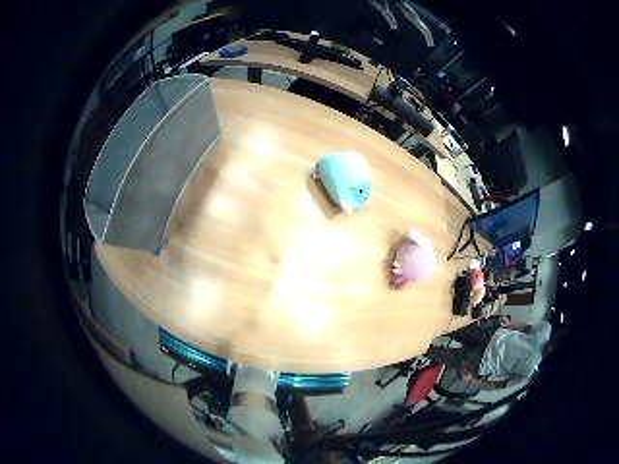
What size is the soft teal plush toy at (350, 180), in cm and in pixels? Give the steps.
Real size ≈ 12.2 cm
Edge pixels: (329, 155), (367, 201)
Size in pixels = √((367 - 329)² + (201 - 155)²) = 60 px
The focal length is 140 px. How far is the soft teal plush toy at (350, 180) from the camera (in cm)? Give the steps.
Distance from the camera = focal length × real size / size in pixels = 140 × 12.2 / 60 = 28.5 cm
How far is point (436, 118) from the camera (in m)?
0.90
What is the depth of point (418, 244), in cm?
30.2
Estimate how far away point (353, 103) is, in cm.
78.4
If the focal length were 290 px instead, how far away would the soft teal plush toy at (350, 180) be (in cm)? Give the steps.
Distance from the camera = focal length × real size / size in pixels = 290 × 12.2 / 60 = 59.0 cm
